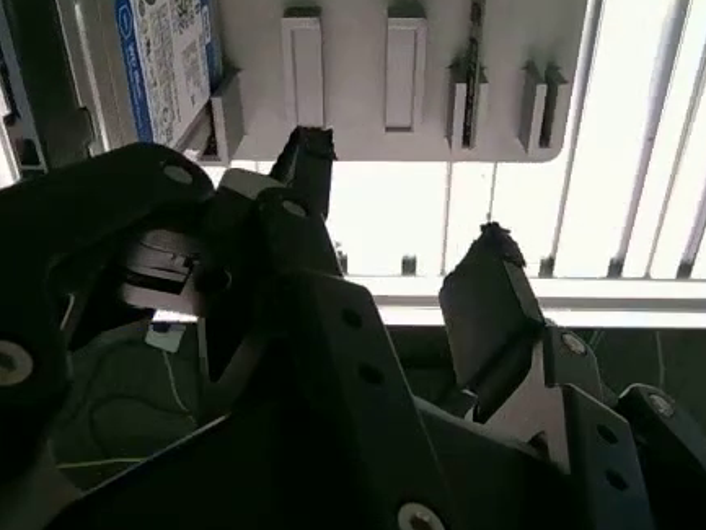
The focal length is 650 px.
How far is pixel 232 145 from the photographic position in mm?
300

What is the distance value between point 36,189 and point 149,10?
14.2 cm

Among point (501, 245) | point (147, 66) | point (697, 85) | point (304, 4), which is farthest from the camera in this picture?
point (697, 85)

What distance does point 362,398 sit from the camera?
7.5 cm

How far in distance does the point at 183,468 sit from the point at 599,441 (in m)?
0.06

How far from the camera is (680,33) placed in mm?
298

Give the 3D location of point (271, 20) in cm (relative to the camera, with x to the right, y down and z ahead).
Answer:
(-3.7, -11.2, 29.3)

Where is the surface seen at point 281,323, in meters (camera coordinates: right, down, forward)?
(-0.010, 0.008, 0.090)

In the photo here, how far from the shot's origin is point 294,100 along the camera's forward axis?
12.02 inches

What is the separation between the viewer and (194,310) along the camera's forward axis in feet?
0.35

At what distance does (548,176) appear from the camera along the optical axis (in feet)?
1.12

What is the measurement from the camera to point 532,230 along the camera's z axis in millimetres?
360

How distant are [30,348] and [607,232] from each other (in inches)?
13.48

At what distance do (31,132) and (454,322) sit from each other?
0.12 metres

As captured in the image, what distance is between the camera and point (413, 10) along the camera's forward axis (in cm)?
28.9

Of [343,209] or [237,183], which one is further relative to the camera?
[343,209]

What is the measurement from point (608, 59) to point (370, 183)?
0.13 meters

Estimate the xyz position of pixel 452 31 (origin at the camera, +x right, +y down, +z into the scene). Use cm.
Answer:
(4.6, -10.7, 29.4)

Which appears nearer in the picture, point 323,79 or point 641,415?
point 641,415

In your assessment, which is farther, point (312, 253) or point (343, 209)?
point (343, 209)

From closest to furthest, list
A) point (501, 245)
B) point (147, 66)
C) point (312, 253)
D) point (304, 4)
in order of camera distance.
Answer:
1. point (312, 253)
2. point (501, 245)
3. point (147, 66)
4. point (304, 4)

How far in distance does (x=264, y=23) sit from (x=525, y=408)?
23.9 cm

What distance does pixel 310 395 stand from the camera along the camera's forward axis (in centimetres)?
7.9
